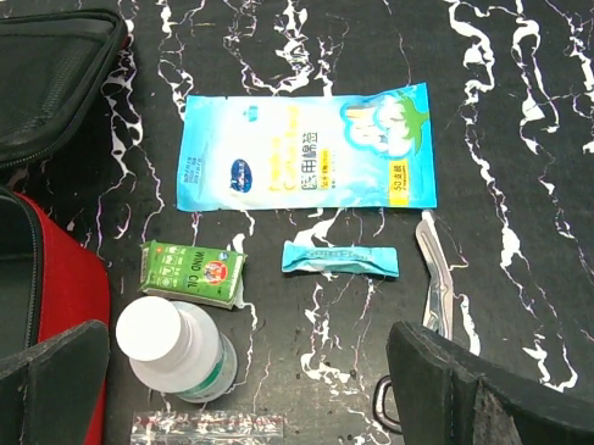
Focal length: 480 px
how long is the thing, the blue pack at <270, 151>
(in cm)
About 18 centimeters.
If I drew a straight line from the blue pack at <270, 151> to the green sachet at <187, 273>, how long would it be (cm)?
About 10 centimeters.
